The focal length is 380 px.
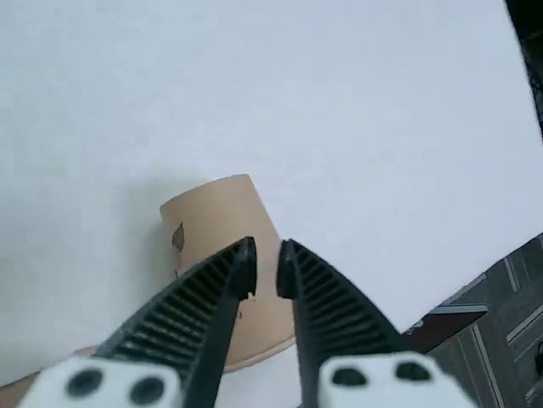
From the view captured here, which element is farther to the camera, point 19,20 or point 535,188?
point 535,188

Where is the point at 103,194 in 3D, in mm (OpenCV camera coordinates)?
(-92, -2, 217)

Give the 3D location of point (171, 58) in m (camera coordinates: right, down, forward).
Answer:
(-0.060, -0.088, 0.242)

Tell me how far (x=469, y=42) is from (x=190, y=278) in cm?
37.2

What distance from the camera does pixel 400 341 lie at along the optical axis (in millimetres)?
87

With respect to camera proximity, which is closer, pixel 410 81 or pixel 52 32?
pixel 52 32

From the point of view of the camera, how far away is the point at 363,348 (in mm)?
87

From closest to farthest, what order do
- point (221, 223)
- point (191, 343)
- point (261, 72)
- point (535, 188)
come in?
point (191, 343)
point (221, 223)
point (261, 72)
point (535, 188)

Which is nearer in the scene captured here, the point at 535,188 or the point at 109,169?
the point at 109,169

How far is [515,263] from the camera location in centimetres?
142.4

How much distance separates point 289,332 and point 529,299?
1618mm

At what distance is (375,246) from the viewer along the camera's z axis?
0.958 feet

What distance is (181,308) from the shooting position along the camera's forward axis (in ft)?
0.32

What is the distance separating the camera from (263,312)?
0.582 ft

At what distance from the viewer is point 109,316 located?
212mm

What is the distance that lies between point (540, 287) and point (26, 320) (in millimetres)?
1752

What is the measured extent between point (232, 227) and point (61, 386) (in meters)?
0.12

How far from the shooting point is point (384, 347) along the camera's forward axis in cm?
8.6

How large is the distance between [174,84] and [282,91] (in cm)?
7.6

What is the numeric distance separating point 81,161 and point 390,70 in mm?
244

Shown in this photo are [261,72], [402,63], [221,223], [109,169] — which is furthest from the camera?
[402,63]

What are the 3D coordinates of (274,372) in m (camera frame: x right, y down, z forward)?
(0.005, 0.112, 0.249)

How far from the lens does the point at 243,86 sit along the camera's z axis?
0.855 ft
